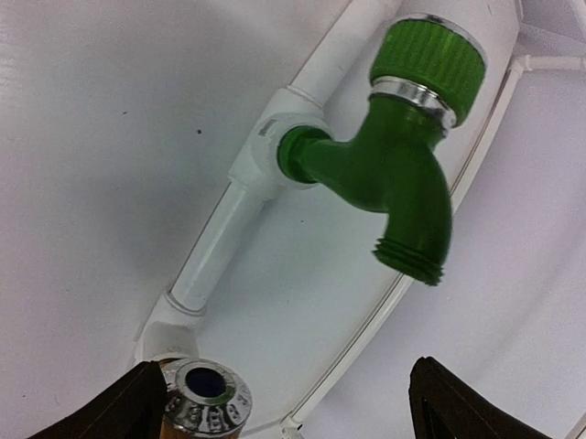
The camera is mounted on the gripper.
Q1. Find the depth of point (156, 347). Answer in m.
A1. ~0.173 m

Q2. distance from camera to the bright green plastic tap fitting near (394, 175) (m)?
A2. ~0.081 m

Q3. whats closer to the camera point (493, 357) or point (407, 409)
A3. point (493, 357)

